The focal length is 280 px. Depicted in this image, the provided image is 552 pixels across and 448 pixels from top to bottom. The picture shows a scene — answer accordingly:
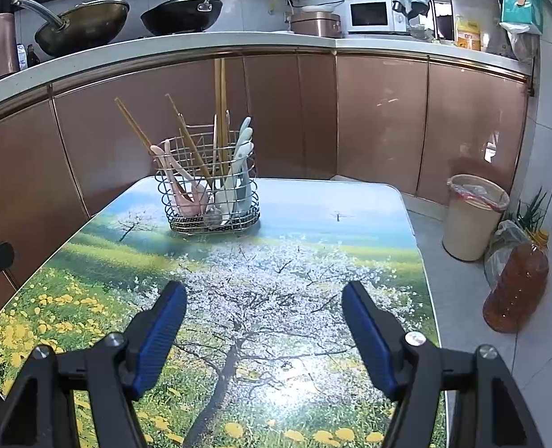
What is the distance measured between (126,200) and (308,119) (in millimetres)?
814

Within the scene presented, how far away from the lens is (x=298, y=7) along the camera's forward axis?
1.437 m

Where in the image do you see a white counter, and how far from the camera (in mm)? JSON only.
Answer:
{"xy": [179, 44], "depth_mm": 539}

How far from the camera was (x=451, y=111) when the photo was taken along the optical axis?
87.5 cm

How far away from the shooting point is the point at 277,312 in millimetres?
283

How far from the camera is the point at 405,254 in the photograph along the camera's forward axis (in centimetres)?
34.1

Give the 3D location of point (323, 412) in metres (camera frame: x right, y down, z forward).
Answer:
(0.041, 0.158, 0.187)

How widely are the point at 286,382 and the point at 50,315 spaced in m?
0.318

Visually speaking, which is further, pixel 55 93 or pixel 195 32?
pixel 195 32

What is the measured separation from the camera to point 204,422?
0.181 meters

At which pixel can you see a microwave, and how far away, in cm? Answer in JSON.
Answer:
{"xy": [375, 16], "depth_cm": 122.0}

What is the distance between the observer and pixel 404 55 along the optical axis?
34.64 inches

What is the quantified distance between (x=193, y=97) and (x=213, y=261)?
500mm

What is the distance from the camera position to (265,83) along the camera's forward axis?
825 millimetres

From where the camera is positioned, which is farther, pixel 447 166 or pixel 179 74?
pixel 447 166

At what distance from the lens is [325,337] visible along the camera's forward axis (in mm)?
252

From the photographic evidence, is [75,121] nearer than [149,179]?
Yes

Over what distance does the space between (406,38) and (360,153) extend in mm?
803

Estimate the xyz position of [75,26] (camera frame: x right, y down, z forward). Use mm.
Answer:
(-534, -525, 434)
